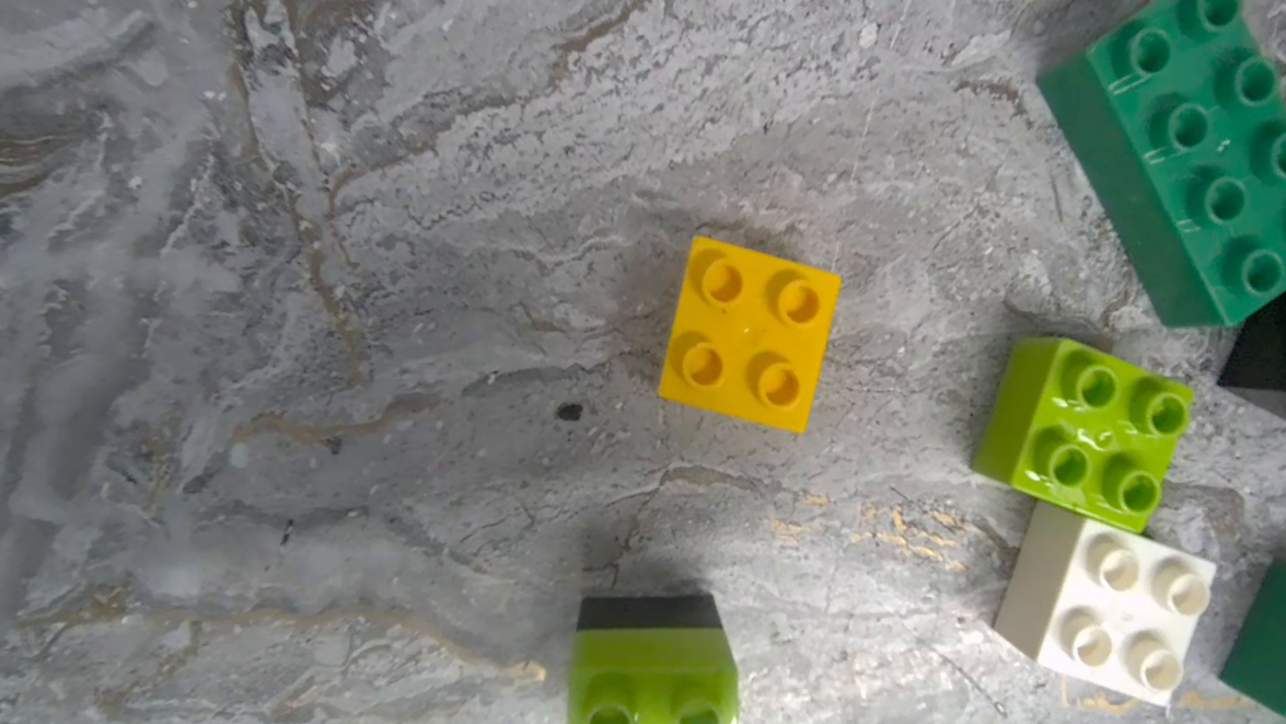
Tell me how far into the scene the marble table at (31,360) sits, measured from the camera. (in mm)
163 mm
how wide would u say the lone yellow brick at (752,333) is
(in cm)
3.2 cm
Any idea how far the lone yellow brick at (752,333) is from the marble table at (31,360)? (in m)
0.158 m
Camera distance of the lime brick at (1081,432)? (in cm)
15.7 cm
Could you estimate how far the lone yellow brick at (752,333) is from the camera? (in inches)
5.9 in
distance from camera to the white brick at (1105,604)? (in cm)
16.1 cm
